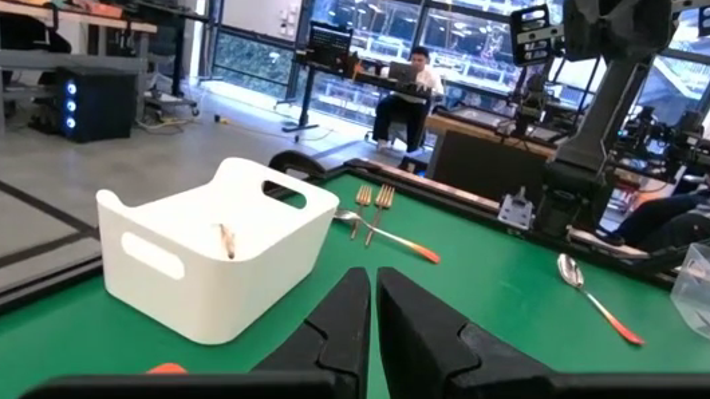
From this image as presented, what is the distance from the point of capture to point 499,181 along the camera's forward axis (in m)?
1.95

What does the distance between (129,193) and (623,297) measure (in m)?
2.51

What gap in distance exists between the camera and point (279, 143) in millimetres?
4220

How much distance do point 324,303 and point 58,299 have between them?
1.073 ft

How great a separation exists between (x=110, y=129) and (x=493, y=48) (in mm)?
3733

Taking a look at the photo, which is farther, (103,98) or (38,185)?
(103,98)

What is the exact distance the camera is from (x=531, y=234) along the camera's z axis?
2.386 feet

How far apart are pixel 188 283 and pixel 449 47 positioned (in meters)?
4.87

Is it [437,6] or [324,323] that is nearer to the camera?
[324,323]

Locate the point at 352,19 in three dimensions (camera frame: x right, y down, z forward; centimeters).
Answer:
(-3.0, -199.4, 486.0)

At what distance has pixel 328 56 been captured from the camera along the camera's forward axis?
4.66m

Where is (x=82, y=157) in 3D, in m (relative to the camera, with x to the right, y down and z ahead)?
(-1.824, -0.283, 2.802)

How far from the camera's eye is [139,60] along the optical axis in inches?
135.04

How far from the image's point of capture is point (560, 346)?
0.45 m

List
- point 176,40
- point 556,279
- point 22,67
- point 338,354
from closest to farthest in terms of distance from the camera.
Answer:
1. point 338,354
2. point 556,279
3. point 22,67
4. point 176,40

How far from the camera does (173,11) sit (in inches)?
152.30

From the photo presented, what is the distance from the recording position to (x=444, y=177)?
2.05 m

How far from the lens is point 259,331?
1.144 feet

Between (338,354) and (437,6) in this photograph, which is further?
(437,6)

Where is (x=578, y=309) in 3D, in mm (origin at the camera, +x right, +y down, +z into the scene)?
(269, 134, 532)

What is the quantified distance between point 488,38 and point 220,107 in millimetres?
3012

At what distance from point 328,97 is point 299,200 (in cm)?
479.0

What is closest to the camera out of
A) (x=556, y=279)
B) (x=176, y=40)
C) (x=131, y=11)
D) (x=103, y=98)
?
(x=556, y=279)
